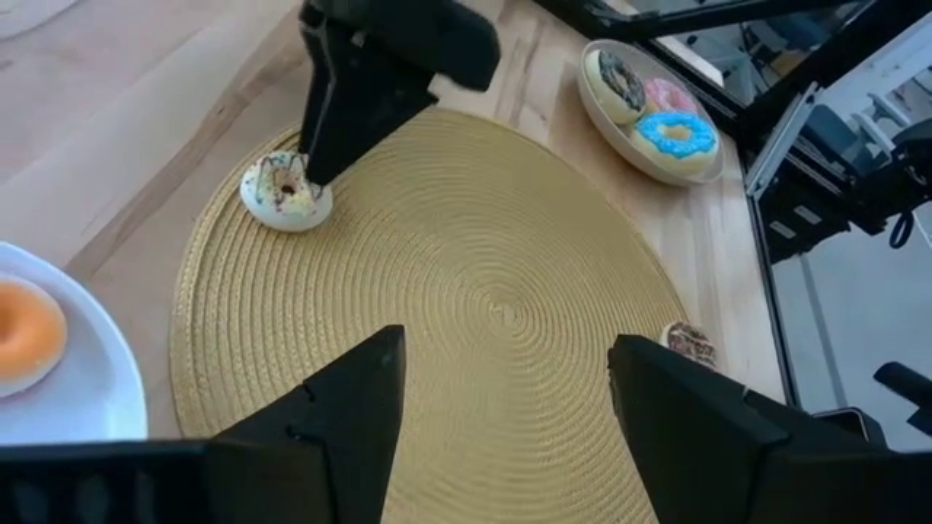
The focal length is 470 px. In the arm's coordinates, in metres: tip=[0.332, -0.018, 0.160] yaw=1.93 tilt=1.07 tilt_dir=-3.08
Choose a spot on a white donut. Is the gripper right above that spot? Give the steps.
White donut: at (287, 191)
Going straight down, the gripper lands at: (340, 484)
Error right in the picture ~ -0.060 m
Error up in the picture ~ 0.140 m
Picture right, in the arm's axes = (cos(yaw), sin(yaw)) = (cos(1.93), sin(1.93)) = (-0.352, 0.936)
Picture up, in the arm's axes = (-sin(yaw), cos(yaw)) = (-0.936, -0.352)
Move = error right * picture right + error up * picture up = -0.060 * (-0.352, 0.936) + 0.140 * (-0.936, -0.352) = (-0.110, -0.105) m
Target = tip + move = (0.332, -0.018) + (-0.110, -0.105) = (0.222, -0.123) m
Length of the move = sqrt((-0.110)**2 + (-0.105)**2) = 0.152 m
Lined up (within 0.02 m)? 0.152 >= 0.02, so no
